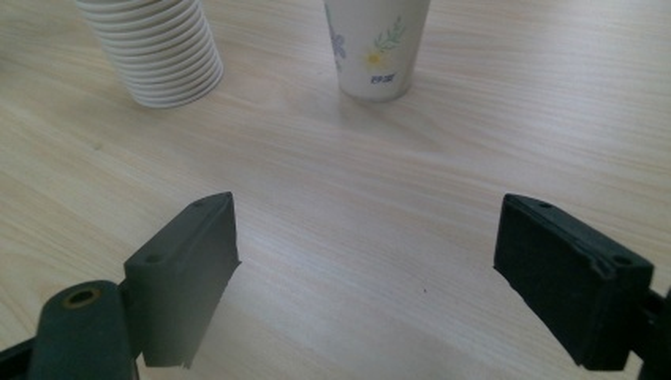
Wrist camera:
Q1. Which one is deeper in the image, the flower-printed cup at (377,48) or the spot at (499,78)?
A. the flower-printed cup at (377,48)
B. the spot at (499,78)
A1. B

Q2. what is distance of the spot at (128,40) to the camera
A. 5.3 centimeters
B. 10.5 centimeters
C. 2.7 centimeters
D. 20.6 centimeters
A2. D

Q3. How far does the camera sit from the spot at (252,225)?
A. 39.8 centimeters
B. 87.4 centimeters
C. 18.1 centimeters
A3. C

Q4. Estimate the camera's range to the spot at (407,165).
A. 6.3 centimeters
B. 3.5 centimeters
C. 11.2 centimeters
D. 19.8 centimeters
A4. D

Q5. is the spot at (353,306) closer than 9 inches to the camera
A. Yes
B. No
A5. A

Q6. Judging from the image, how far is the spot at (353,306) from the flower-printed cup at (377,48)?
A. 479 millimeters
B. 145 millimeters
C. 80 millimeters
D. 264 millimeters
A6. B

